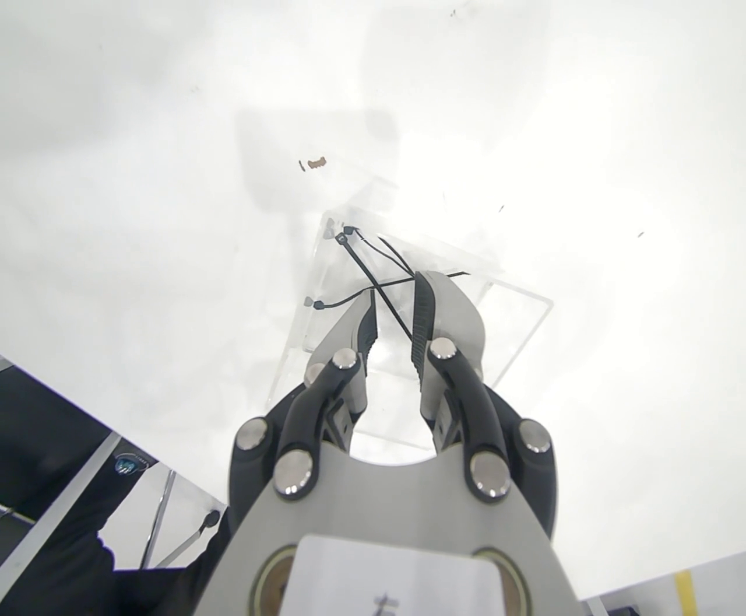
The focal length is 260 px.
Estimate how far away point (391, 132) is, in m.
0.116
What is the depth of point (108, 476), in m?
0.596
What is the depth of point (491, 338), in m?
0.160
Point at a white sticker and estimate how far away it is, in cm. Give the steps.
Pixel: (396, 577)
Endpoints: (289, 575), (500, 575)
Size in pixels = 500 - 289 = 211 px
Real size ~ 3.5 cm
Depth = focal length * real size / size in pixels = 260 * 3.5 / 211 = 4.3 cm
